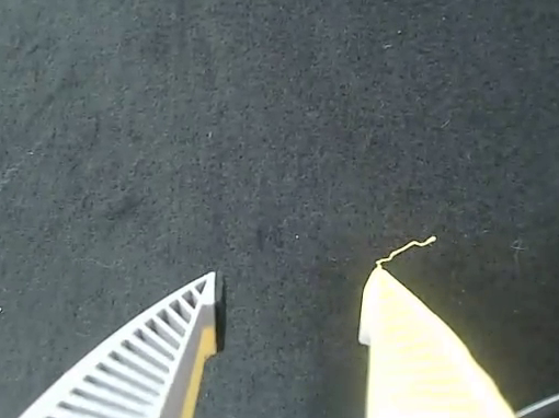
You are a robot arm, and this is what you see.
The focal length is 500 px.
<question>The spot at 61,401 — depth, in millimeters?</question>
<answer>Depth: 86mm.</answer>
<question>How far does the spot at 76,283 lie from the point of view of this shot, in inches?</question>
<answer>Roughly 7.3in.</answer>
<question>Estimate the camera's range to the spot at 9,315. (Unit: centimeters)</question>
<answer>The camera is 18.5cm from the spot at 9,315.</answer>
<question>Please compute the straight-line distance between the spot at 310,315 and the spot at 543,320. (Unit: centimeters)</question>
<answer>They're about 6.8cm apart.</answer>
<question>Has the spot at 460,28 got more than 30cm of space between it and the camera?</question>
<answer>No</answer>
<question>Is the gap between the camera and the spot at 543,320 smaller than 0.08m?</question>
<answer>No</answer>
